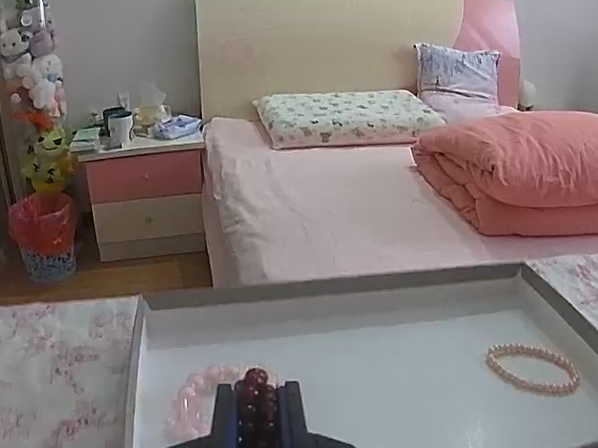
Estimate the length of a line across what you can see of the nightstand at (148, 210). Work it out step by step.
True size ≈ 45.8 cm
Edge pixels: (140, 138), (153, 255)
Size in pixels = sqrt((153 - 140)^2 + (255 - 138)^2) = 118 px
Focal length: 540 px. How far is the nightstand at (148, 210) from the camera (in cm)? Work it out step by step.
Depth = focal length * true size / size in pixels = 540 * 45.8 / 118 = 209.6 cm
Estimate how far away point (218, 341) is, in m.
0.399
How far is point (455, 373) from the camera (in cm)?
35.6
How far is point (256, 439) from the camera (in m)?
0.115
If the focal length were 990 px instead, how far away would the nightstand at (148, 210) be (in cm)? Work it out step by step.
Depth = focal length * true size / size in pixels = 990 * 45.8 / 118 = 384.3 cm
